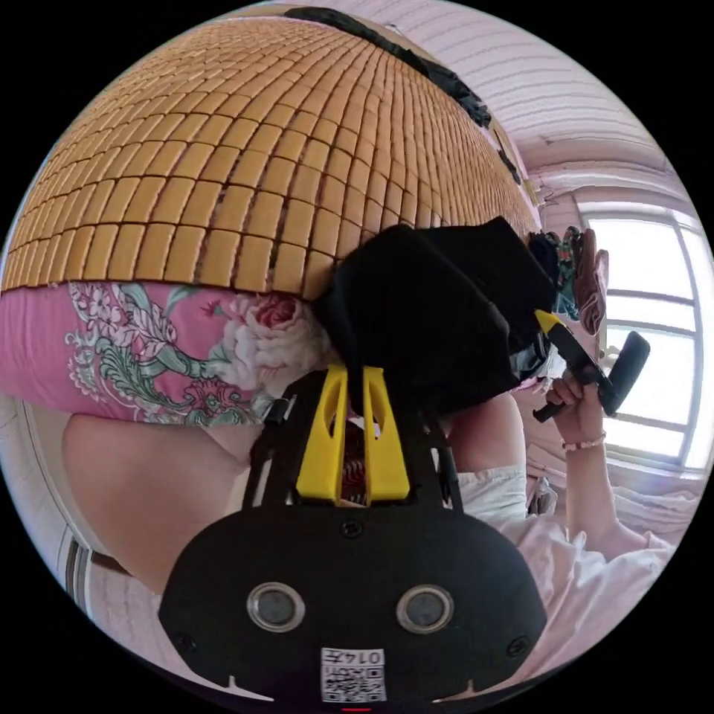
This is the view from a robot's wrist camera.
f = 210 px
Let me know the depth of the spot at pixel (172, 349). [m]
0.130 m
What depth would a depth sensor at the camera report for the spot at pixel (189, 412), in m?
0.155 m
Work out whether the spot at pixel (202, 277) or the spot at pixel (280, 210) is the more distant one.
The spot at pixel (280, 210)
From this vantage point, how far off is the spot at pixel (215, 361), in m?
0.152 m
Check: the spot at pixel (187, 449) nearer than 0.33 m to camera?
Yes
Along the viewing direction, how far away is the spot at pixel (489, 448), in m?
0.467 m
